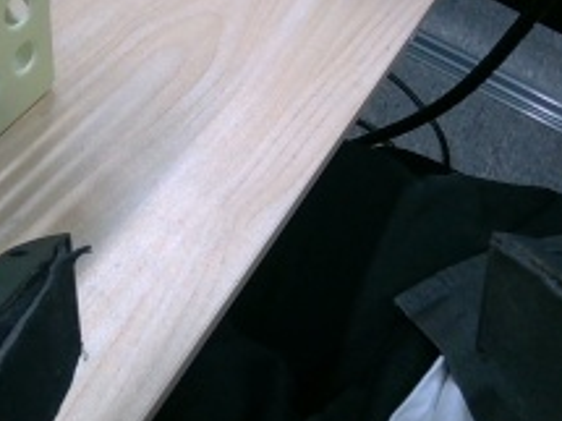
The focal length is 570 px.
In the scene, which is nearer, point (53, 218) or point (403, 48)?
point (53, 218)

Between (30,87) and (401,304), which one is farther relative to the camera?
(401,304)

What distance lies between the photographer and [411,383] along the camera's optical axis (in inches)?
9.64

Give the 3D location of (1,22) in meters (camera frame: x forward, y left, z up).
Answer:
(0.131, 0.067, 0.045)

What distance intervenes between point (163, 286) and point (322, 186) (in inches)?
7.27

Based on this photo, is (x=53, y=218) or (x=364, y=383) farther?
(x=364, y=383)

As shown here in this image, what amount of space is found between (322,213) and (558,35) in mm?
1459

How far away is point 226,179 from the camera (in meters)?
0.17

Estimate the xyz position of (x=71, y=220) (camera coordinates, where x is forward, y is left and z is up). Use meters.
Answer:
(0.149, 0.056, -0.003)

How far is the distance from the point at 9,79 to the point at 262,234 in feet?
0.26

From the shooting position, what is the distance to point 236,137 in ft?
0.58

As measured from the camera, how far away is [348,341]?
11.17 inches

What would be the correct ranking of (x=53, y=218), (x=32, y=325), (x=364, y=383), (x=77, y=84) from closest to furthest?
(x=32, y=325) → (x=53, y=218) → (x=77, y=84) → (x=364, y=383)

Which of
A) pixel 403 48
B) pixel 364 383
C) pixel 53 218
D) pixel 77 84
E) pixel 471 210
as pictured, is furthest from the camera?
pixel 471 210

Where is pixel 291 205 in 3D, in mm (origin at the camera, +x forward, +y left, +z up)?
(169, -3, 1)

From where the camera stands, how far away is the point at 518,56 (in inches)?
56.39

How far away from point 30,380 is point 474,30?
1549 millimetres

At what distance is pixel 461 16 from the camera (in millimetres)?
1481

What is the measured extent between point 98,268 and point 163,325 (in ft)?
0.07

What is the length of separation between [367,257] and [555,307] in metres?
0.22

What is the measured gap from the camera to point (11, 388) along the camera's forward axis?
66 millimetres

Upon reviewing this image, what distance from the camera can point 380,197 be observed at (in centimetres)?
31.6

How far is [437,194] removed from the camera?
324 mm
